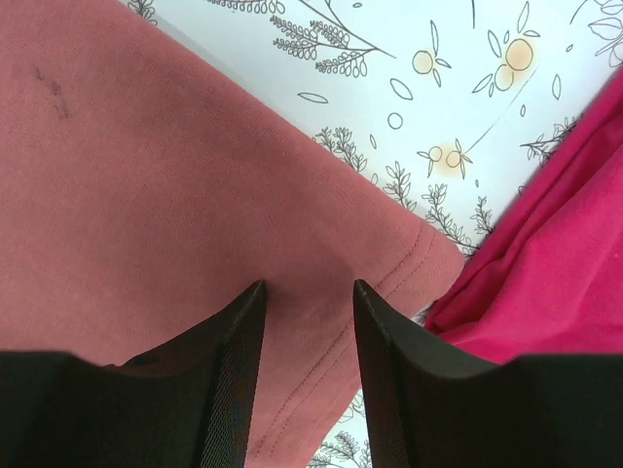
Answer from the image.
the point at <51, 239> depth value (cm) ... 13
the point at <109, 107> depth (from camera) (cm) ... 12
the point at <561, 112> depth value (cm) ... 16
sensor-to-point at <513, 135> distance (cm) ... 16
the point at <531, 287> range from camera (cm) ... 16
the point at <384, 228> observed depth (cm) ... 15
